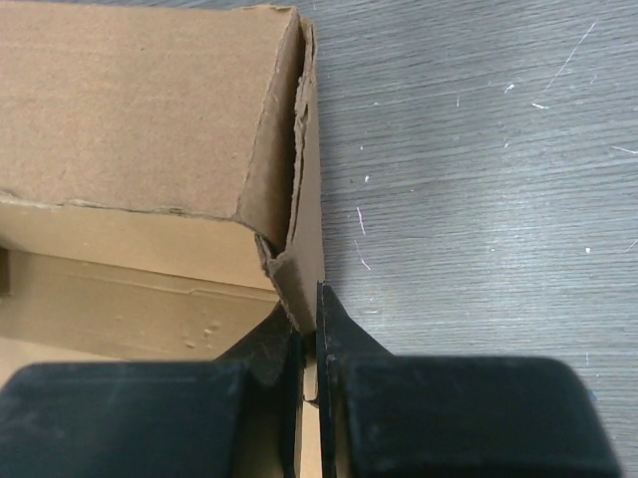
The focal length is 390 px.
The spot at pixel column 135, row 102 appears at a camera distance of 7.6 cm.
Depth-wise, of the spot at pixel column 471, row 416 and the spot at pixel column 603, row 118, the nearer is the spot at pixel column 471, row 416.
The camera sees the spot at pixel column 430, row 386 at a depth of 3.3 cm.
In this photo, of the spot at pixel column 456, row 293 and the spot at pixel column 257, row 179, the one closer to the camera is the spot at pixel column 257, row 179.
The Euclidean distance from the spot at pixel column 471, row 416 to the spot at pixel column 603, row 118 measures 22.5 cm.
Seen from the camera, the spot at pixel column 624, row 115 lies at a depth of 19.3 cm.
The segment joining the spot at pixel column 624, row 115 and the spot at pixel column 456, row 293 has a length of 12.3 cm.
